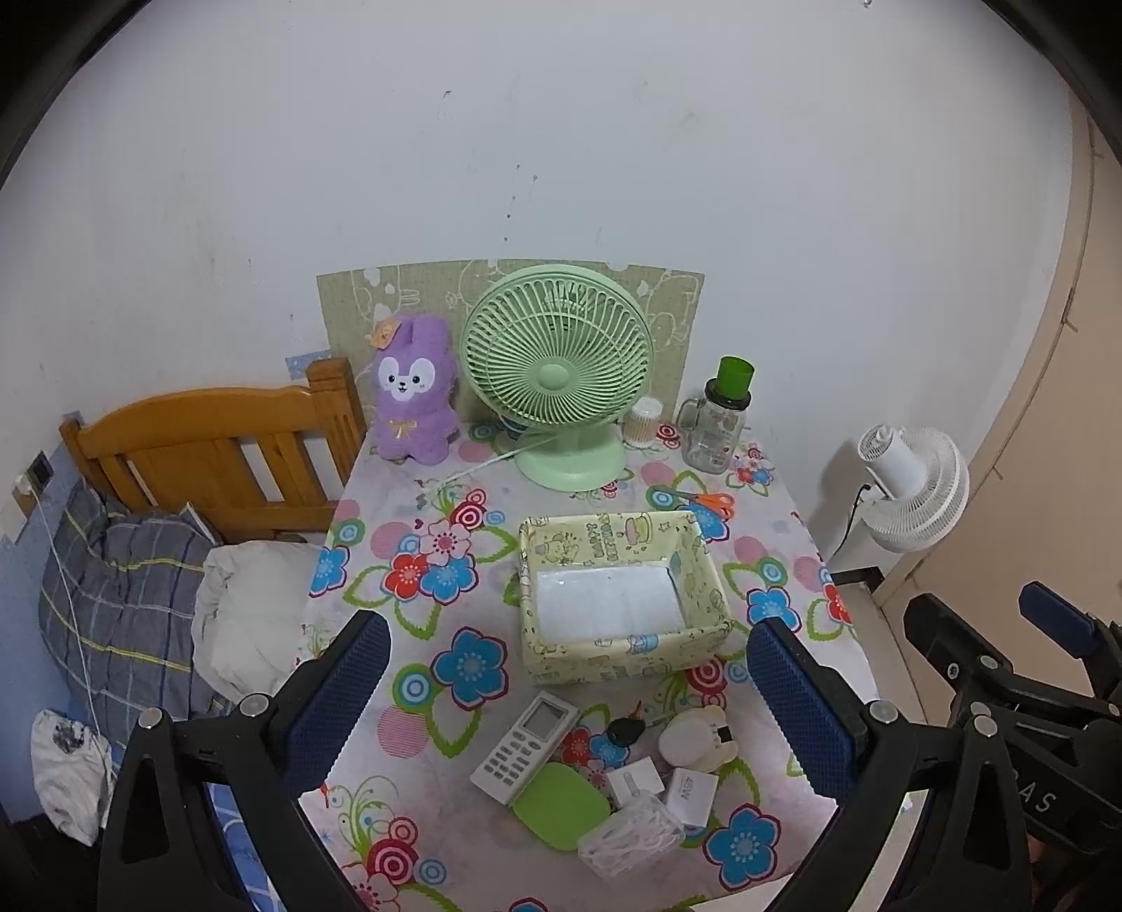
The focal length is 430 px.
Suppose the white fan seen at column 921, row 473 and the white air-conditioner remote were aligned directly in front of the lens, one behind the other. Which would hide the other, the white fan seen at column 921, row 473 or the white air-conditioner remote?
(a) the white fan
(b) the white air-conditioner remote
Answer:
(b) the white air-conditioner remote
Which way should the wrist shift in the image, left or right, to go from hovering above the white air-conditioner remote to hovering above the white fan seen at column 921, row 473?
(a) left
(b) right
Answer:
(b) right
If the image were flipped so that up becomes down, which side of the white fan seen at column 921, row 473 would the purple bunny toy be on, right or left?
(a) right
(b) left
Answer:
(b) left
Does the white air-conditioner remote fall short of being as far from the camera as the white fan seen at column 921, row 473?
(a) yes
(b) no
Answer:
(a) yes
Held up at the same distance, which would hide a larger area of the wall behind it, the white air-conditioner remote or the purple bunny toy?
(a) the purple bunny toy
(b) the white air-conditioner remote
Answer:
(a) the purple bunny toy
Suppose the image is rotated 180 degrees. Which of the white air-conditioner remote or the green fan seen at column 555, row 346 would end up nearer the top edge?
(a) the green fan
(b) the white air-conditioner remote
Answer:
(b) the white air-conditioner remote
